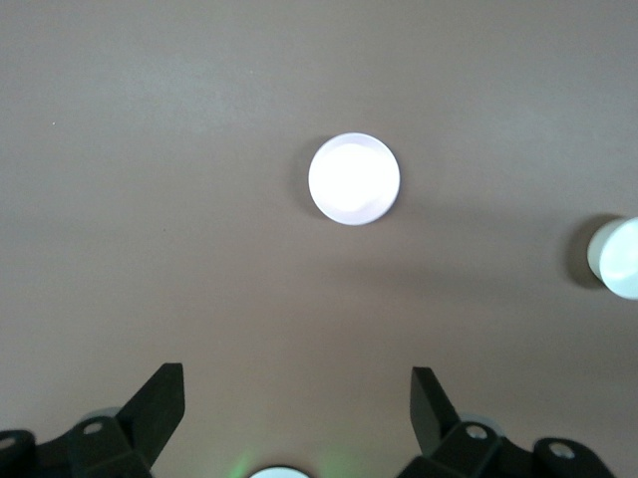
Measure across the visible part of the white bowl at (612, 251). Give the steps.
Real size ≈ 9.9 cm
Opposite edges: (612, 221), (612, 291)
Size in pixels = 291 - 221 = 70 px
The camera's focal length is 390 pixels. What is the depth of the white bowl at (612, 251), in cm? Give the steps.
Depth = focal length · real size / size in pixels = 390 · 9.9 / 70 = 55.2 cm
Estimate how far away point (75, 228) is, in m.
0.569
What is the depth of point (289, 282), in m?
0.586
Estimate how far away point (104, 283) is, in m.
0.588
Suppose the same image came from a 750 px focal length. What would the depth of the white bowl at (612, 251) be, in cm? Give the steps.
Depth = focal length · real size / size in pixels = 750 · 9.9 / 70 = 106.1 cm
